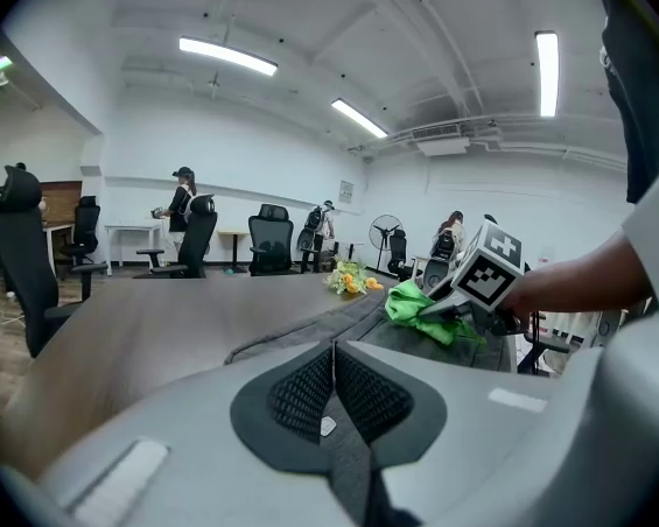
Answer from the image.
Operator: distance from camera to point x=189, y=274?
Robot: 118 cm
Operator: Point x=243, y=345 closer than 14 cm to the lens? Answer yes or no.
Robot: no
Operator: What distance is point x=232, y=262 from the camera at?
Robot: 291 cm
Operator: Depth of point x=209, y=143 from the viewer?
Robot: 226 cm
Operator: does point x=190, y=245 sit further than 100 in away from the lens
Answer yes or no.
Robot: no
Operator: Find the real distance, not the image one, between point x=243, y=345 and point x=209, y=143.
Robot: 351 cm
